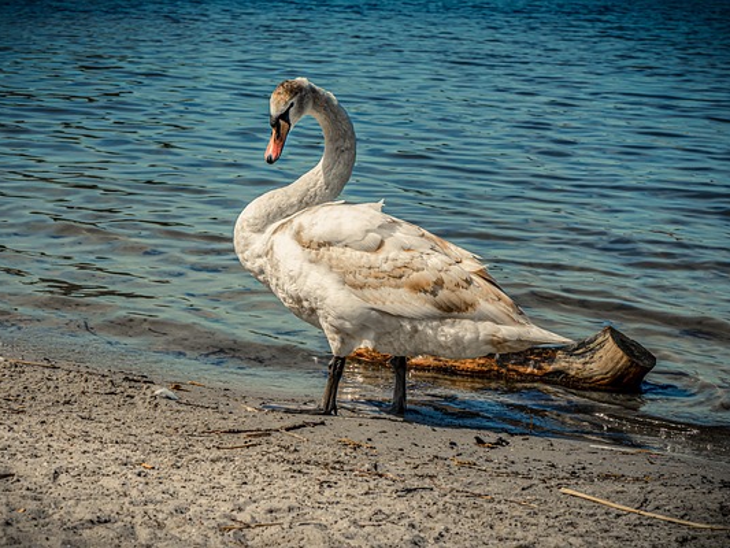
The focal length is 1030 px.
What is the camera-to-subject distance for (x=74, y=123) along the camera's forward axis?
16.2 meters

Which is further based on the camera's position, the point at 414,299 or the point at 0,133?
the point at 0,133

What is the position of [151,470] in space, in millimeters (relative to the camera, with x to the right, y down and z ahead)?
(-925, 851, 4434)

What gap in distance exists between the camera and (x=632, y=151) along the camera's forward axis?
16.1m

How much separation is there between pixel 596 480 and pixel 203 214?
7.03 metres

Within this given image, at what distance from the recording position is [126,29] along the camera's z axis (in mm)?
28975

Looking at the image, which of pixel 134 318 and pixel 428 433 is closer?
pixel 428 433

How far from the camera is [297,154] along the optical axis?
15.0 meters

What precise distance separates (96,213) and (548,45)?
20573mm

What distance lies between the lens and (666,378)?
308 inches

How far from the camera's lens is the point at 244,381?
718 centimetres

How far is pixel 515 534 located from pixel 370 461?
110 cm

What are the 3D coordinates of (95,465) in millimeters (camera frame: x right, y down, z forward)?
(-1159, 821, 4393)

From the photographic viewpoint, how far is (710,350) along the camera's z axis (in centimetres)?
836

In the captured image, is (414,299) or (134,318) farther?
(134,318)

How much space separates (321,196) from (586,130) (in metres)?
11.5

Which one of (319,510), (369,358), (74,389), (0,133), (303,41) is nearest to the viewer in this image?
(319,510)

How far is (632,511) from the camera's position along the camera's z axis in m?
4.61

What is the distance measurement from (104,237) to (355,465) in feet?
19.8

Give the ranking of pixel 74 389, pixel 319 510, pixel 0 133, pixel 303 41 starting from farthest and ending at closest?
pixel 303 41, pixel 0 133, pixel 74 389, pixel 319 510

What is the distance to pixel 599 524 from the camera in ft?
14.4

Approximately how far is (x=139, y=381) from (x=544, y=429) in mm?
2589

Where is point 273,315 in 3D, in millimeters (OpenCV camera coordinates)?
(-781, 356, 8740)
